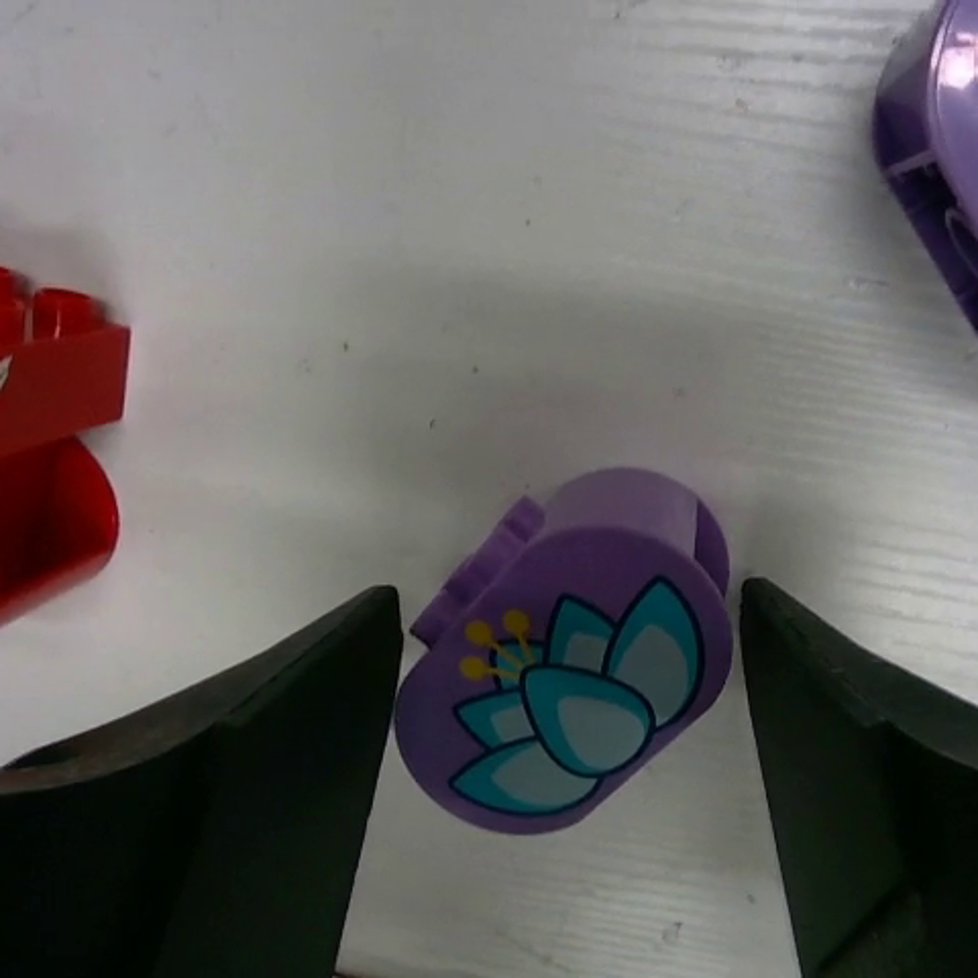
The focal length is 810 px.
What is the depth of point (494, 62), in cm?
12.9
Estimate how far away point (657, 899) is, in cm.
17.6
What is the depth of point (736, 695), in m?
0.158
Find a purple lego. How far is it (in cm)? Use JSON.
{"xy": [579, 636], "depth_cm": 12.3}
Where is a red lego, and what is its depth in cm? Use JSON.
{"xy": [35, 367], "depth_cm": 13.2}
